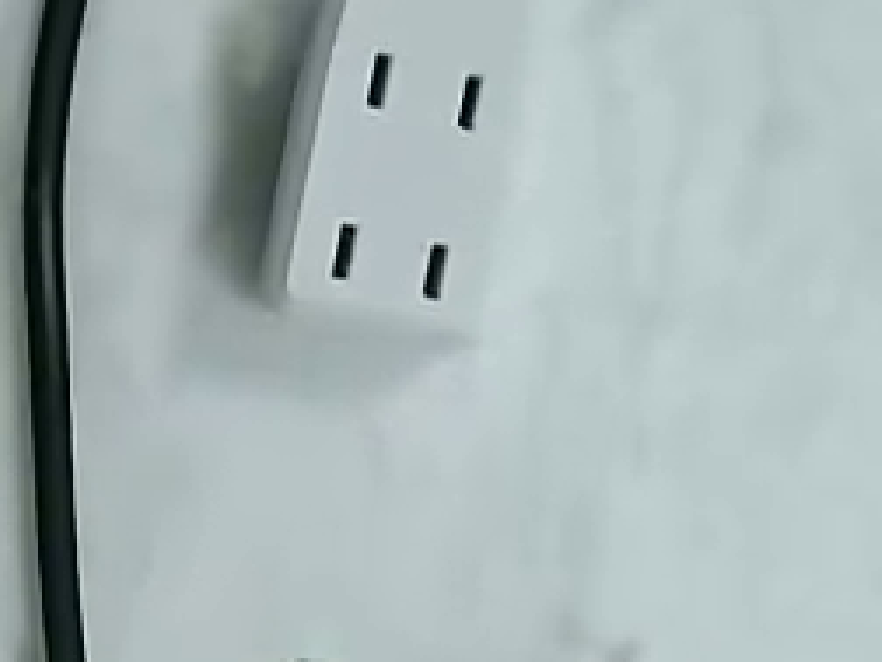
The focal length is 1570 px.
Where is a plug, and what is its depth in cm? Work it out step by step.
Location: (400, 152)
Edges: (300, 95), (520, 137)
Span in the image = √((520 - 300)² + (137 - 95)²) = 224 px
True span ≈ 2.8 cm
Distance from the camera = focal length × true span / span in the image = 1570 × 2.8 / 224 = 19.6 cm
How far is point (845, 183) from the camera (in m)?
0.229
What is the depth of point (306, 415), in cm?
22.1
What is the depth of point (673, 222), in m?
0.226
